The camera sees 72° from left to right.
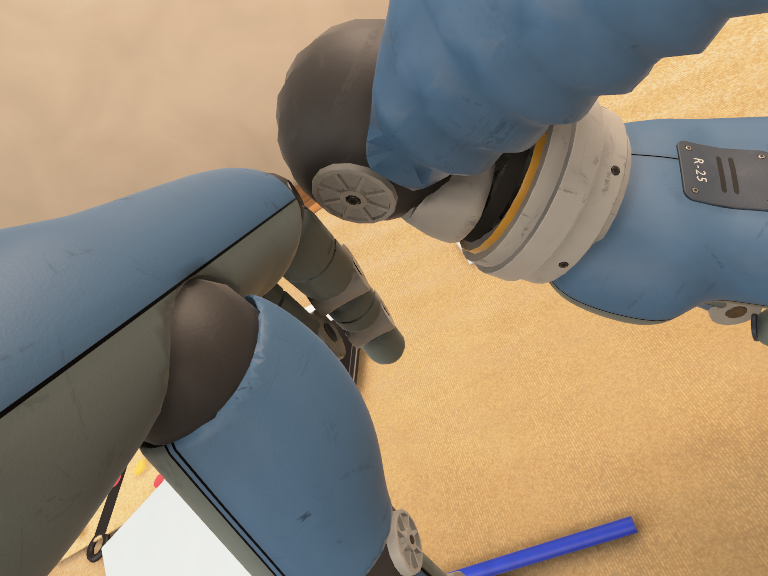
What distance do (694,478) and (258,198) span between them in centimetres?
38.8

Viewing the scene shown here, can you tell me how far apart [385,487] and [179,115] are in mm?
2432

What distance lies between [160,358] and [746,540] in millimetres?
412

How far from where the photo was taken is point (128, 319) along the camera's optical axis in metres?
0.10

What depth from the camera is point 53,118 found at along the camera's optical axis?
2171 mm

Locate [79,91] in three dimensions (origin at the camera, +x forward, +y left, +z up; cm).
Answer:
(212.5, 121.7, 78.5)

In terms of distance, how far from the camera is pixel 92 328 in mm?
88

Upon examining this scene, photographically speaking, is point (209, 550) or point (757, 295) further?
point (209, 550)

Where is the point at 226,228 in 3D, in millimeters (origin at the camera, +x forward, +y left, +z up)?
(138, 41, 15)

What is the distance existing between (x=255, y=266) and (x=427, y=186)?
0.273 feet

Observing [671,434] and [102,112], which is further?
[102,112]

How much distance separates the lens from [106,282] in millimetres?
95

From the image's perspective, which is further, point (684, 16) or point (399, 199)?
point (399, 199)

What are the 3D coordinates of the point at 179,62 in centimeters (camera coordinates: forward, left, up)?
(213.2, 82.0, 90.5)

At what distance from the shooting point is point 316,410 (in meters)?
0.12

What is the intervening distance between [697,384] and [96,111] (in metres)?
2.41

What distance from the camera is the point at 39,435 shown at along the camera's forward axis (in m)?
0.07

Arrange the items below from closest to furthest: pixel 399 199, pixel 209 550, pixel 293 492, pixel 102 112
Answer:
pixel 293 492 < pixel 399 199 < pixel 209 550 < pixel 102 112

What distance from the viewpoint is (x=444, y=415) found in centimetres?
53.3

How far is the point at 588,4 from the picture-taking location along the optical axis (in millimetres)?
131

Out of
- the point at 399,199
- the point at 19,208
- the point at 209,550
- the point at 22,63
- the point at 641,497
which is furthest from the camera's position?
the point at 19,208

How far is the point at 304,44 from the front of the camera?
7.176ft

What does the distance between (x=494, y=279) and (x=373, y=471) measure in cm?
48.5
